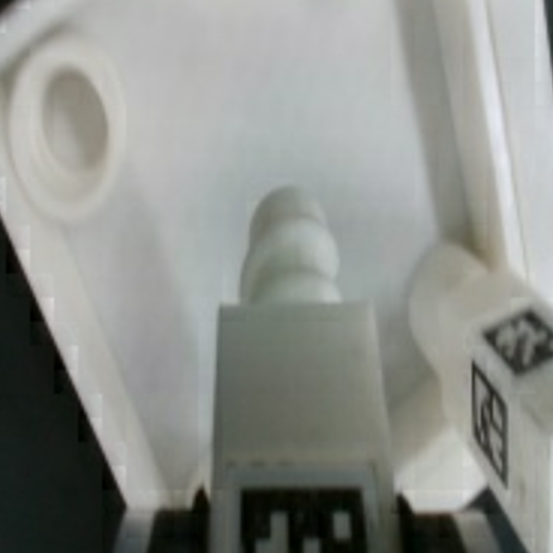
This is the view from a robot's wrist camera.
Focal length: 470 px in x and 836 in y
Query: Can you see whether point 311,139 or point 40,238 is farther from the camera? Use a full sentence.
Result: Comparing point 40,238 and point 311,139, the more distant object is point 311,139.
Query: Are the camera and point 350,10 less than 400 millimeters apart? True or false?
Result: true
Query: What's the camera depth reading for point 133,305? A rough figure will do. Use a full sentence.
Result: By my estimate, point 133,305 is 193 millimeters from the camera.
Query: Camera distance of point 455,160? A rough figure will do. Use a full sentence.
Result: The range from the camera to point 455,160 is 210 millimeters.
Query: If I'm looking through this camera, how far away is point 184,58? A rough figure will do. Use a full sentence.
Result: From where the picture was taken, point 184,58 is about 179 millimeters away.
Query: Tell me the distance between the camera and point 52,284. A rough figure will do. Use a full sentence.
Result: Along the camera's viewing axis, point 52,284 is 165 millimeters out.
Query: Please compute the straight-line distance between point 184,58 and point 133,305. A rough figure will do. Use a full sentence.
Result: The distance separating point 184,58 and point 133,305 is roughly 59 millimeters.
